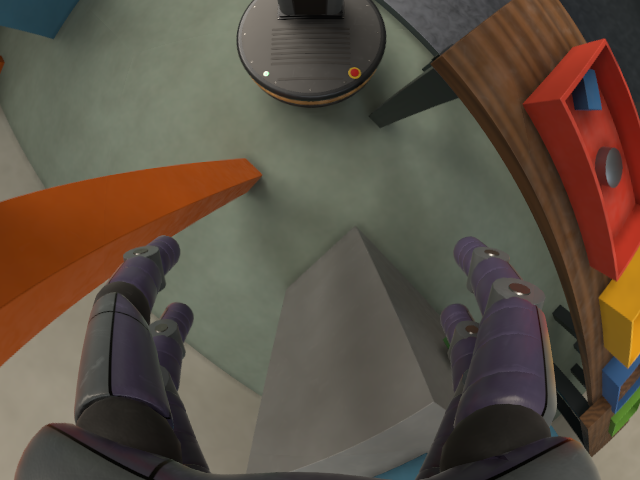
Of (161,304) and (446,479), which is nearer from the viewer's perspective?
(446,479)

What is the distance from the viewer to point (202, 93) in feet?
3.73

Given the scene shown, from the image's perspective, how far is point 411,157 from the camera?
124.1 centimetres

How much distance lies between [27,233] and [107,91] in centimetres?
155.3

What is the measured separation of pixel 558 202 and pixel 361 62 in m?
0.82

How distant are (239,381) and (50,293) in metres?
1.77

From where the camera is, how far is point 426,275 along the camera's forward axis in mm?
1430

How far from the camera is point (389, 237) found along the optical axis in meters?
1.36

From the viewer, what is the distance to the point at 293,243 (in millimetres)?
1373

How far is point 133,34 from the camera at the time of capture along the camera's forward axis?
995 mm

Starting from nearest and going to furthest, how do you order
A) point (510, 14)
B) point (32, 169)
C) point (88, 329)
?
point (88, 329)
point (510, 14)
point (32, 169)

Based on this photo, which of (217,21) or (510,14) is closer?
(510,14)

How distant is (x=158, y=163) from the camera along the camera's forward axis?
1.24 meters

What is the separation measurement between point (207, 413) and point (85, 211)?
1.50 meters

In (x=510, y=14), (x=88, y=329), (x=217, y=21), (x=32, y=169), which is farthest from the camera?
(x=32, y=169)

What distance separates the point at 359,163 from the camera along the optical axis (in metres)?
1.25

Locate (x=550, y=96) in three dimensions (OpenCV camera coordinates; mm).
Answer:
(404, -252, 315)

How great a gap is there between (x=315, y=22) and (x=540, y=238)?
173.2cm

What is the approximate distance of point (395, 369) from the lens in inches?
18.21

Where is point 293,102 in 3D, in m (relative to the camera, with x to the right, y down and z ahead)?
(-0.106, -0.552, 1.009)

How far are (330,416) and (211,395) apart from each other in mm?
1301

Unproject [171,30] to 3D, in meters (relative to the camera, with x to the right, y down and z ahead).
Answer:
(-0.790, -1.114, 1.013)
